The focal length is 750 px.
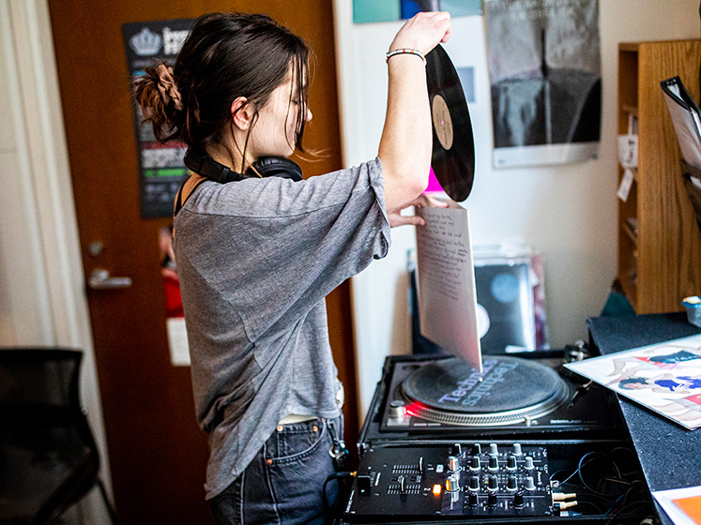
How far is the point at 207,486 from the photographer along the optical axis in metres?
1.29

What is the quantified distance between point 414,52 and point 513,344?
3.87 ft

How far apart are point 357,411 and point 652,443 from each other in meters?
1.51

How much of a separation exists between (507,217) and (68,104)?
1.45 m

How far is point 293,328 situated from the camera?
1.23m

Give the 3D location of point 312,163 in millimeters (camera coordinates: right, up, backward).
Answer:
(-117, 310, -2340)

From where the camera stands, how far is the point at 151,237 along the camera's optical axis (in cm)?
251

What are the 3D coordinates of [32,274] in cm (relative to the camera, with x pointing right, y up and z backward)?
(-106, -4, -251)

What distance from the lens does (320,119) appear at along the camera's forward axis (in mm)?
2318

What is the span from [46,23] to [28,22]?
6cm

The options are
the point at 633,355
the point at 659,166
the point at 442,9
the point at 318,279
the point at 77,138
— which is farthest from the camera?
the point at 77,138

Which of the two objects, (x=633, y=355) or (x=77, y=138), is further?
(x=77, y=138)

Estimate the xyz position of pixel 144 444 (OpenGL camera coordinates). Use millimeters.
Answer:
(-729, -648, -2673)

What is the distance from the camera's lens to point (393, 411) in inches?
52.8

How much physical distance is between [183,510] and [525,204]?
1620mm

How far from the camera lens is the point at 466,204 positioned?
7.23 feet

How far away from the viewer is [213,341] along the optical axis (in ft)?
4.06

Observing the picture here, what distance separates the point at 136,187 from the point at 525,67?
1.30 m

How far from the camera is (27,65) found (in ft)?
7.80

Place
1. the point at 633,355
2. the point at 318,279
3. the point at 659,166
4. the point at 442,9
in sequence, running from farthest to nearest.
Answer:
the point at 442,9 > the point at 659,166 > the point at 633,355 > the point at 318,279

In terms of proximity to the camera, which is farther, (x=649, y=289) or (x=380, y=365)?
(x=380, y=365)

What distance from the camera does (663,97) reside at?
1.70 metres

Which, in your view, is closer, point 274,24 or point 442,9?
point 274,24
